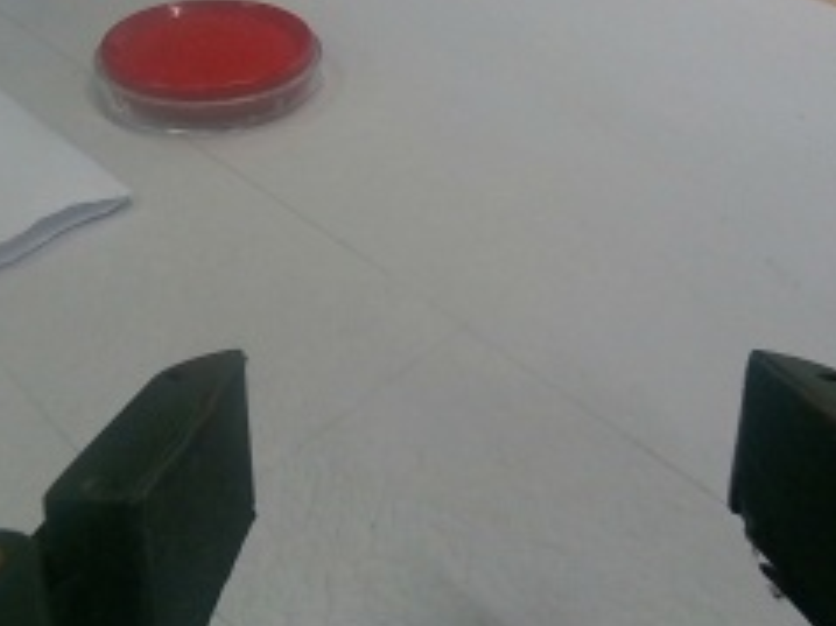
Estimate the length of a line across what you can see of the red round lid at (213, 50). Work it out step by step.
Actual size: about 7.6 cm
Edge pixels: (99, 50), (316, 50)
Apparent size = 316 - 99 = 217 px
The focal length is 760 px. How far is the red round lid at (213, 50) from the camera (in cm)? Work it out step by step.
Depth = focal length * actual size / apparent size = 760 * 7.6 / 217 = 26.6 cm
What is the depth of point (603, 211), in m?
0.24
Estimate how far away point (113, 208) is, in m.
0.22
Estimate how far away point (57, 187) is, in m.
0.22
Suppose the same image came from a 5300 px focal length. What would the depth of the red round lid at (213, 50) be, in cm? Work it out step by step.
Depth = focal length * actual size / apparent size = 5300 * 7.6 / 217 = 185.6 cm
